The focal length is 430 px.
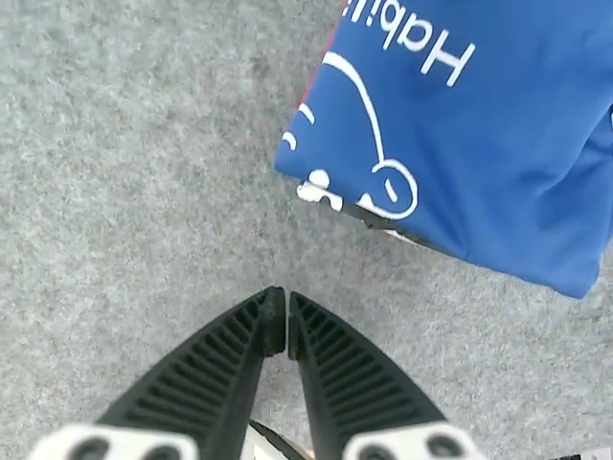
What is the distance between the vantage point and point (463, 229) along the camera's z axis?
0.20 m

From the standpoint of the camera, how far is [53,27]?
8.89 inches

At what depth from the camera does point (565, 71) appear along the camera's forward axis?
18.7 centimetres

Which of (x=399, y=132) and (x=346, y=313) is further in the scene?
(x=346, y=313)

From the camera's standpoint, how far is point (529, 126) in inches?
7.52

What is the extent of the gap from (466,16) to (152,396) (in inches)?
7.24

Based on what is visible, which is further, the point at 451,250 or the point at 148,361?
the point at 148,361

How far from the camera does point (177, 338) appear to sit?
0.26 m

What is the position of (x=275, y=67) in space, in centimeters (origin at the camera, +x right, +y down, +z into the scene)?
(-1.5, -8.5, 23.4)

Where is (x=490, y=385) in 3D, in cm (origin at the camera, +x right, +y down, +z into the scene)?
(12.1, 10.3, 28.1)

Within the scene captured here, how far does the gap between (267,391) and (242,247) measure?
9.3cm

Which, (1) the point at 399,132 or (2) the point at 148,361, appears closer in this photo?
(1) the point at 399,132

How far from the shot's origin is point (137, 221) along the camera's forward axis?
248mm

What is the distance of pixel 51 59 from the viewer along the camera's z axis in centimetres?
22.9

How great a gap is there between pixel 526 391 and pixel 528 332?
4.2 centimetres

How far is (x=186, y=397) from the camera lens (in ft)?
0.29

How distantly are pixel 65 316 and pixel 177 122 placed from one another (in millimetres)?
133

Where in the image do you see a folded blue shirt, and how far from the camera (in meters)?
(479, 126), 0.191 meters
